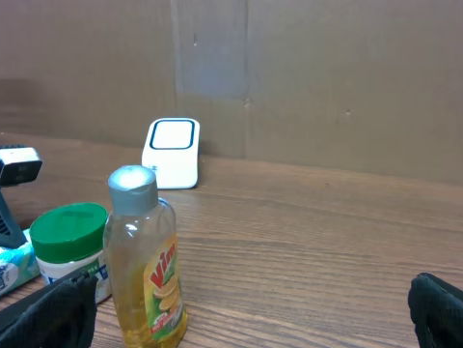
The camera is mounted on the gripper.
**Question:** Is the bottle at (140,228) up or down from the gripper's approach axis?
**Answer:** down

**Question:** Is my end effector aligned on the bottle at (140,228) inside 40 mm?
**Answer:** no

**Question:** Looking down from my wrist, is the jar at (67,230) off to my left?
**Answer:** yes

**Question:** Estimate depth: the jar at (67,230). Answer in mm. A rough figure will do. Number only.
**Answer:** 280

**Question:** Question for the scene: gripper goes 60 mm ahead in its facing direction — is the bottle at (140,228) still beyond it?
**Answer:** yes

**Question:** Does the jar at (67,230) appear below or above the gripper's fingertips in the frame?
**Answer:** above

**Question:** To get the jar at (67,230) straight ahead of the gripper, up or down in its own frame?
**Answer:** down

